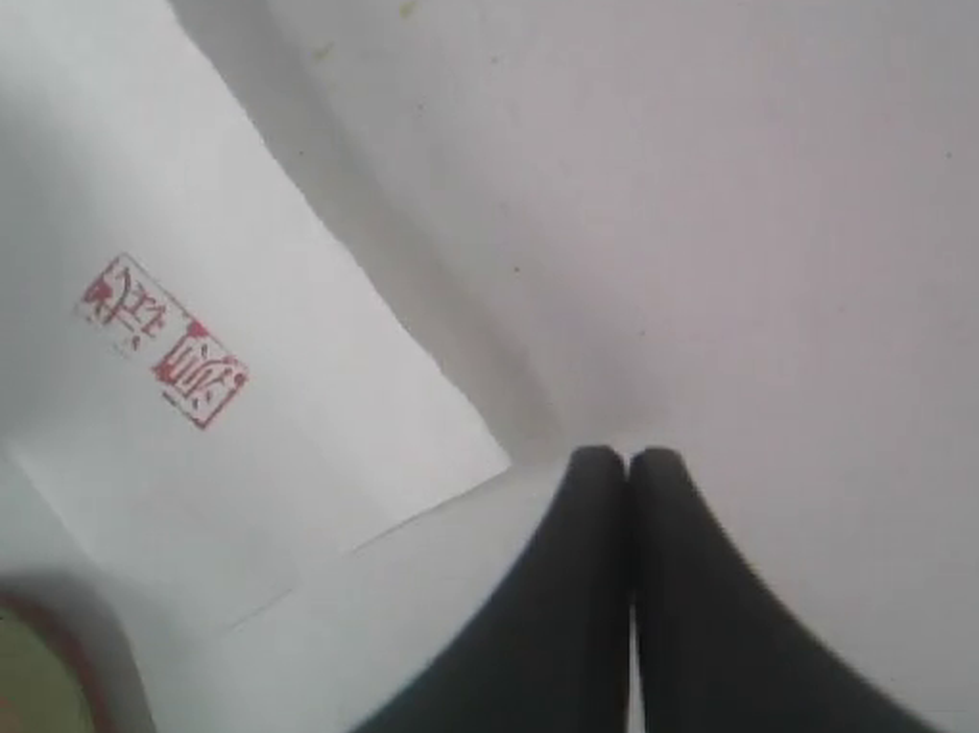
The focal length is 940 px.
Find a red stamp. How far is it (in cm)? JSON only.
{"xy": [139, 315], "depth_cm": 22.2}
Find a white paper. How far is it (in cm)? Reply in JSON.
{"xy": [135, 156], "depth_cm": 21.5}
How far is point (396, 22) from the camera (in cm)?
20.7
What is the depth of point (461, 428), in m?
0.221
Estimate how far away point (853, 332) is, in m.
0.211
